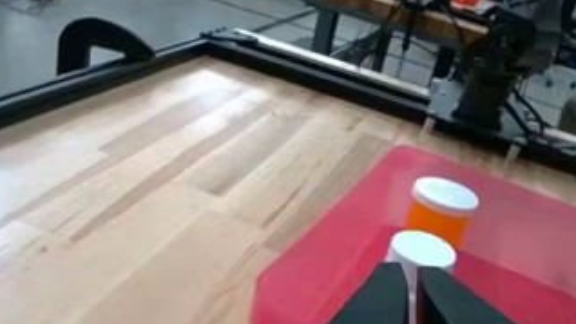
(1) What is the direct line distance between point x=549, y=11 and point x=250, y=149, in mm? Just the number.
Solution: 370
(2) Can you tell how far point x=549, y=219 is from the camera, in mm? Just the number.
Solution: 415
(3) Do you think point x=553, y=183 or point x=346, y=321 is closer to the camera?
Solution: point x=346, y=321
(4) Report the depth value at point x=533, y=142. Use mm. Just the number.
Solution: 680
(5) Point x=435, y=163 vs point x=549, y=11: is the first one nearer the camera? Return a boolean.
Solution: true
(6) How far does the camera sit from point x=250, y=149, in mm? Just the number.
Solution: 561
